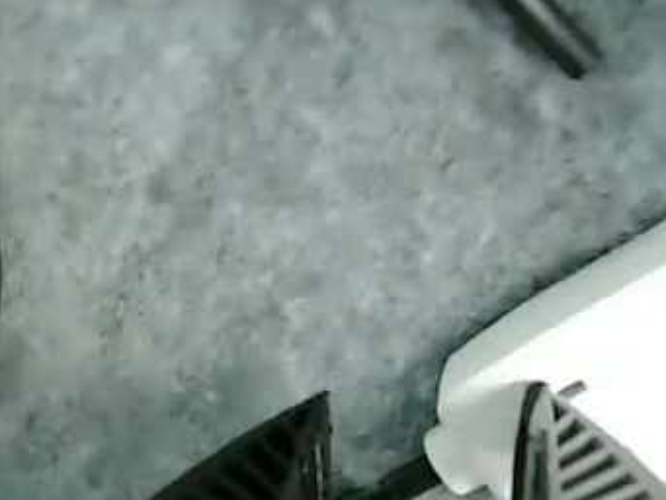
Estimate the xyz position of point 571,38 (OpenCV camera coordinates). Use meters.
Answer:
(0.033, -0.029, 0.123)

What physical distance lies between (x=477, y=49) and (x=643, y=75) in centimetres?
2.4

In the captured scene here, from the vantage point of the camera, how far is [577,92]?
126 millimetres

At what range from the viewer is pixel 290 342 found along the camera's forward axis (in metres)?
0.143

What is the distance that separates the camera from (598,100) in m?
0.126

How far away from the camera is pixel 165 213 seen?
0.142 metres

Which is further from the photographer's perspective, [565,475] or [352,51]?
[352,51]

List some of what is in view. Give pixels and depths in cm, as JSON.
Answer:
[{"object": "white outlet block", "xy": [637, 352], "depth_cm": 11.8}]

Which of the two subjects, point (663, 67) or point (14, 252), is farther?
point (14, 252)

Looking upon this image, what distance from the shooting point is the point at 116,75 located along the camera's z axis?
0.137 m

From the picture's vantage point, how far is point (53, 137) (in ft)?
0.465

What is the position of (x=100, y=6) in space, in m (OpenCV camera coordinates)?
(-0.034, -0.036, 0.135)

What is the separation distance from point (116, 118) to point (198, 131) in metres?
0.013

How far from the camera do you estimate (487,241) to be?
13.4cm

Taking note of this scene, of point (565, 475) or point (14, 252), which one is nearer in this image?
point (565, 475)

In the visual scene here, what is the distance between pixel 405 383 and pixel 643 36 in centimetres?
6.3

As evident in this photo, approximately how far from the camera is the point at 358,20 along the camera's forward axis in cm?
12.9
